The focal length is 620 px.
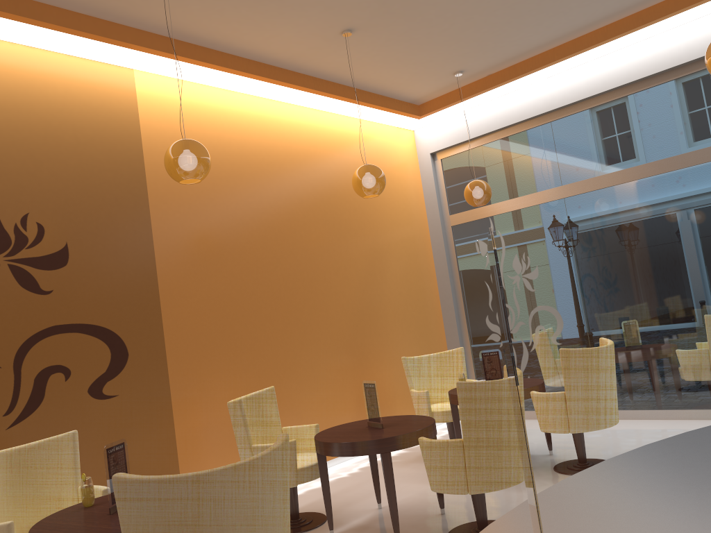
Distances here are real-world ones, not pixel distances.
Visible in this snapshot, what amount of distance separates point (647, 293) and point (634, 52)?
98.6 inches

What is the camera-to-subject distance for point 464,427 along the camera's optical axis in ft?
11.8

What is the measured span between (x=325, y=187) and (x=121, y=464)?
13.8ft

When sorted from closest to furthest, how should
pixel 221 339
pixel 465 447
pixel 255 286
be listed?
pixel 465 447 < pixel 221 339 < pixel 255 286

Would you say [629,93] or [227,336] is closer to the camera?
[227,336]

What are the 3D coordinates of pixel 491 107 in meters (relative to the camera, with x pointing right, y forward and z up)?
(1.66, 7.49, 1.94)

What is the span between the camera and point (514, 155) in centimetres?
740

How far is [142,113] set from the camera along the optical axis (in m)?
5.32

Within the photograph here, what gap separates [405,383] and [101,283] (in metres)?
3.79

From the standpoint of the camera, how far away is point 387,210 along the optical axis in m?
7.58

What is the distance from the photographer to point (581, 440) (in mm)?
5054

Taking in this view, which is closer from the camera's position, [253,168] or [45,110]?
[45,110]

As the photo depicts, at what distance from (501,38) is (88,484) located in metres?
5.26

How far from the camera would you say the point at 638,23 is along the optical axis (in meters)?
5.91

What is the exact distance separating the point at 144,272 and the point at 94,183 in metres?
0.80

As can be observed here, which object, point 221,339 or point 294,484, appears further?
point 221,339

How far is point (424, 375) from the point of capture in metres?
6.62

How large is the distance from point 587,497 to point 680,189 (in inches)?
237

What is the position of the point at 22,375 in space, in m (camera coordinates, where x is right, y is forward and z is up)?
(-2.32, 4.29, -0.76)

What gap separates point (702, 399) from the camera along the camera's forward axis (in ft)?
20.1

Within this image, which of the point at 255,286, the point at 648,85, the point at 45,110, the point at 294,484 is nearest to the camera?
the point at 294,484

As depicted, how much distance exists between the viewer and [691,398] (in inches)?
243

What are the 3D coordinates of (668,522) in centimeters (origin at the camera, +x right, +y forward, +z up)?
(45, 89, -37)
